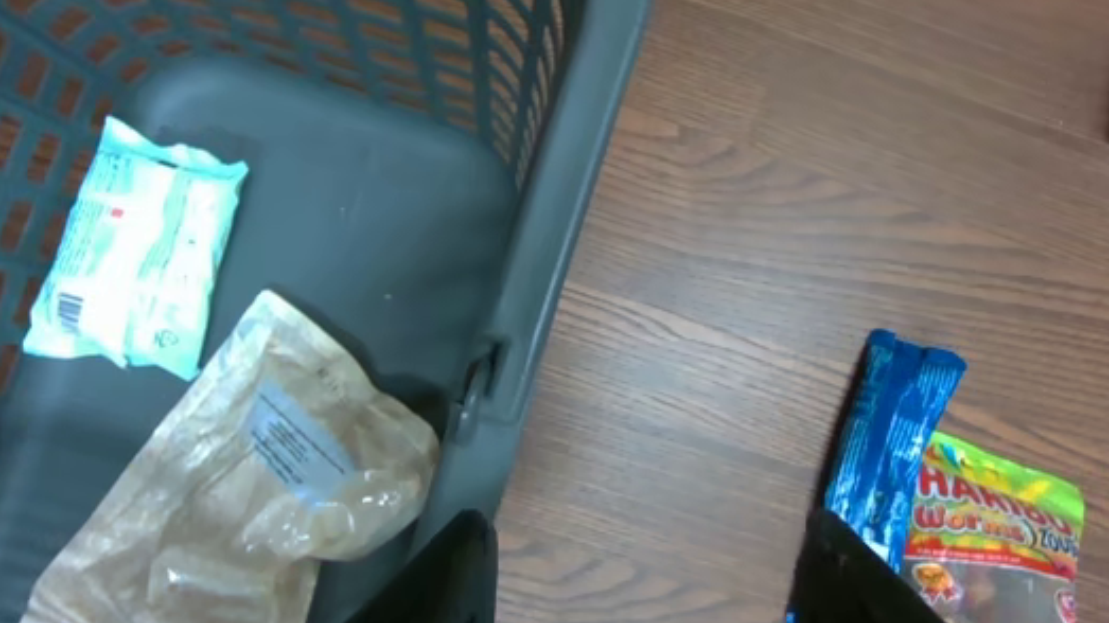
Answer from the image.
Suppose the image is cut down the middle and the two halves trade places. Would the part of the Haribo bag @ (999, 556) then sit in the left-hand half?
yes
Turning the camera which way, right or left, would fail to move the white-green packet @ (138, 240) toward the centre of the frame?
right
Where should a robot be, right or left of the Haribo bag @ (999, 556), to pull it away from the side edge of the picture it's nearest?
left
